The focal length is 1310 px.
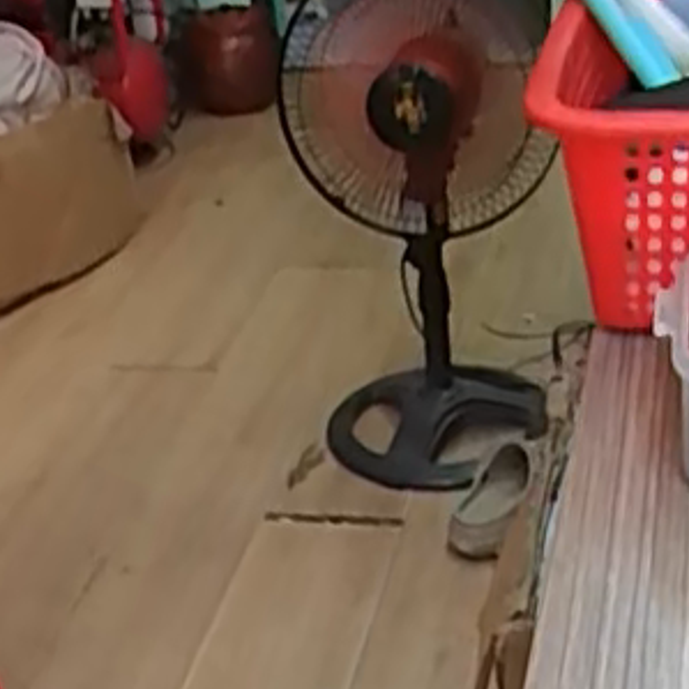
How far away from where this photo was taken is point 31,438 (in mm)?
1961

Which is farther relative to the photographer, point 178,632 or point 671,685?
point 178,632

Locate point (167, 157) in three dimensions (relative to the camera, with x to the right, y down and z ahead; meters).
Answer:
(-0.387, -0.406, 2.916)

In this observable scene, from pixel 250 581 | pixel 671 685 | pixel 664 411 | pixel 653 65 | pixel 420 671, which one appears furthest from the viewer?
pixel 250 581

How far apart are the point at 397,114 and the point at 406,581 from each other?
0.548 meters

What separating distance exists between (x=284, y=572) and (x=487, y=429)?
342 mm

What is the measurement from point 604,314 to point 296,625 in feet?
3.538

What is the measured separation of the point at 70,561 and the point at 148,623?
6.50 inches

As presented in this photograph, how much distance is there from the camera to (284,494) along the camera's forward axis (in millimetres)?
1770

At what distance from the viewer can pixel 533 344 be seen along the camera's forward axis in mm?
1978

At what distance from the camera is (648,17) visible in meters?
0.559

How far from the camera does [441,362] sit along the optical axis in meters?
1.876

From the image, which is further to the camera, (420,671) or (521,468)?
(521,468)

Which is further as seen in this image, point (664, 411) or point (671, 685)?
point (664, 411)

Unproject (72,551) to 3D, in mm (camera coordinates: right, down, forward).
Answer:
(-343, 262, 1656)

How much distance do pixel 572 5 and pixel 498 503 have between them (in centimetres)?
108.8

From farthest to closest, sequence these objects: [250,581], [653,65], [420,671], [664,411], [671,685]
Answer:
[250,581]
[420,671]
[653,65]
[664,411]
[671,685]

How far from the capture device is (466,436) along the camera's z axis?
1.757 metres

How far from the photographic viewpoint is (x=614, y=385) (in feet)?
1.543

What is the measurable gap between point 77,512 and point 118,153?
919 millimetres

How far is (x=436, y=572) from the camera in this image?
1563 millimetres

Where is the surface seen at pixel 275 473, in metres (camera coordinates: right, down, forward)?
(-0.097, 0.182, 1.846)

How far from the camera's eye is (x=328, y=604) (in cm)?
154.0
